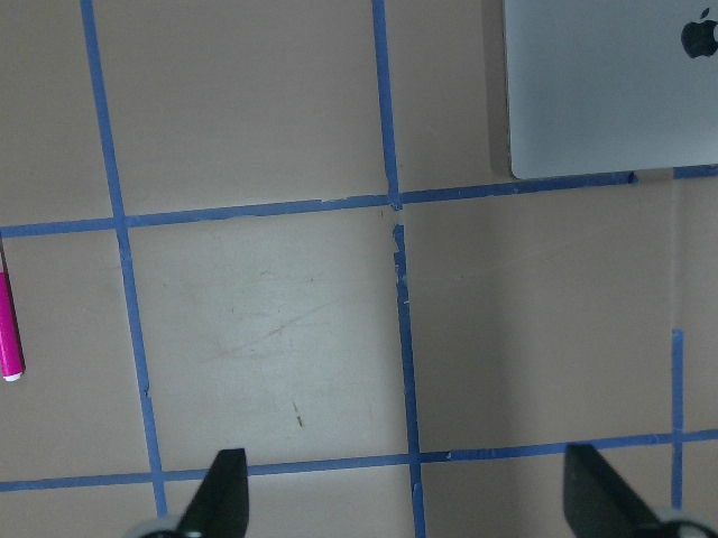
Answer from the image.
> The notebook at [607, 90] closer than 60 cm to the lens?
yep
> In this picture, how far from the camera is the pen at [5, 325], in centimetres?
about 46.2 cm
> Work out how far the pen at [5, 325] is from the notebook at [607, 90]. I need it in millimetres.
about 556 mm
